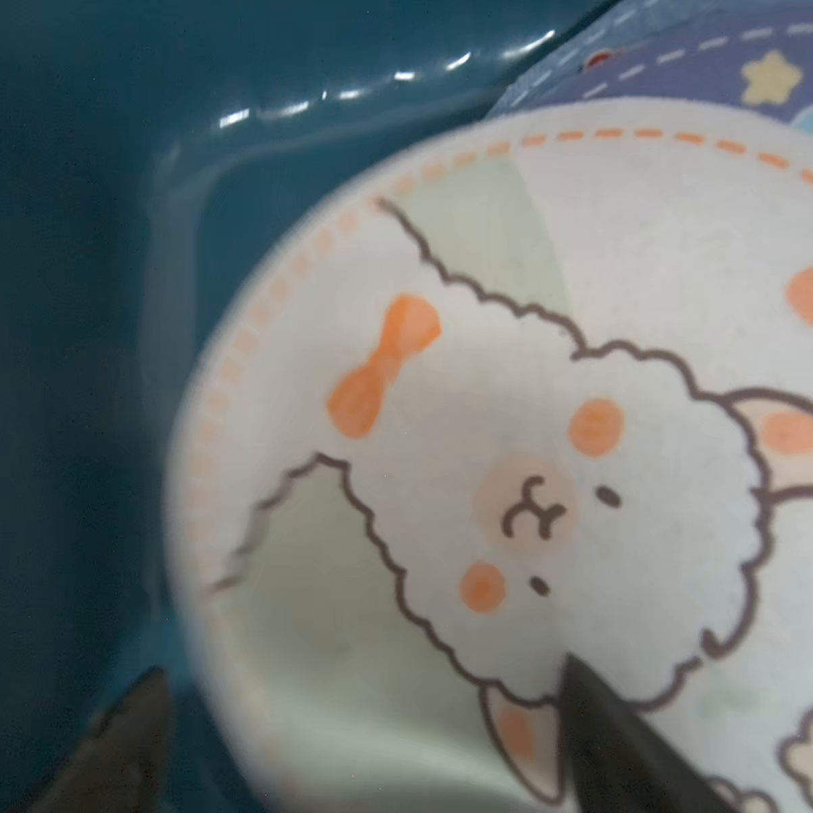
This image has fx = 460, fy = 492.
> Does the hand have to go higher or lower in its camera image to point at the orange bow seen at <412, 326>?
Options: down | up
up
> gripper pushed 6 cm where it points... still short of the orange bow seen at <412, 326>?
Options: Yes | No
No
